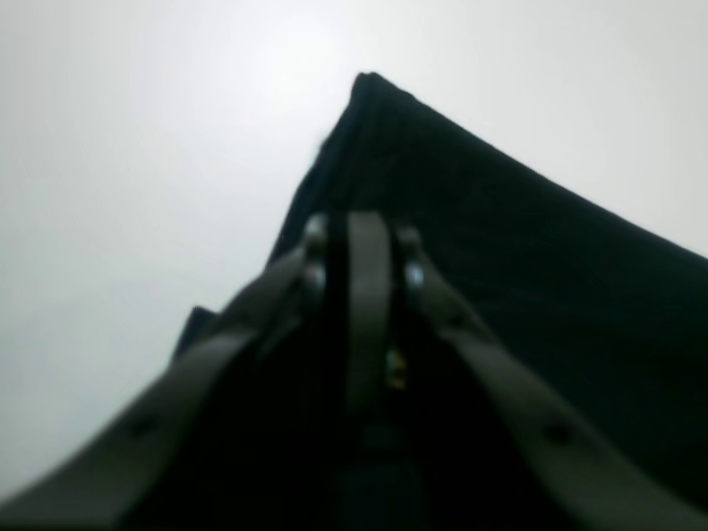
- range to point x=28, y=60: 0.141 m.
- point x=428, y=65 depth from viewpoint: 0.173 m.
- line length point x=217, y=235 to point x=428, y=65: 0.094 m.
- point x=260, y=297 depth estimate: 0.093 m.
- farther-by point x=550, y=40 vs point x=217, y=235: 0.035 m.
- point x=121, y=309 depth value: 0.143 m.
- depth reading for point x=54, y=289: 0.139 m.
